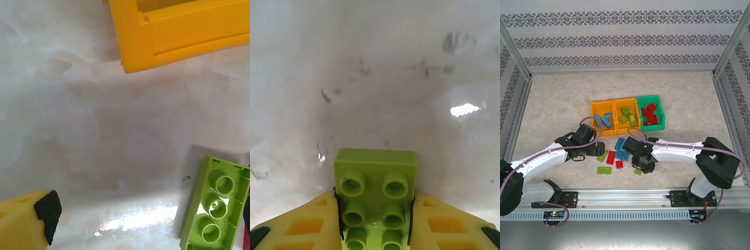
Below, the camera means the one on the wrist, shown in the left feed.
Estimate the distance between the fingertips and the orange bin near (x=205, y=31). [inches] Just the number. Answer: 3.4
